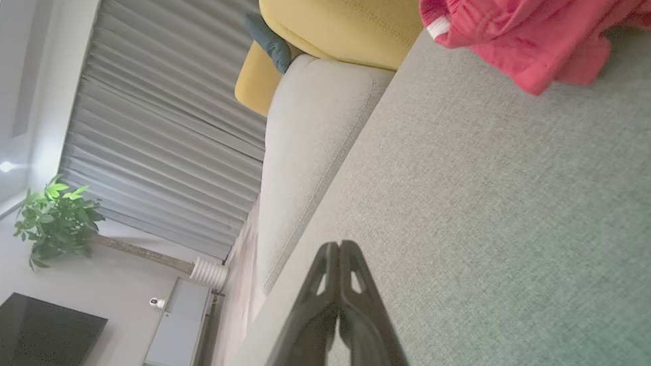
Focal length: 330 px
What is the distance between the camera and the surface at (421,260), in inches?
7.9 inches
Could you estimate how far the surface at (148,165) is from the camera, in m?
3.876 metres
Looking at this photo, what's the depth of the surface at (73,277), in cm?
292.4 centimetres
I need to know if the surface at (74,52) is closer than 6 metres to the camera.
yes
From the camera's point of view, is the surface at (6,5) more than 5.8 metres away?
no
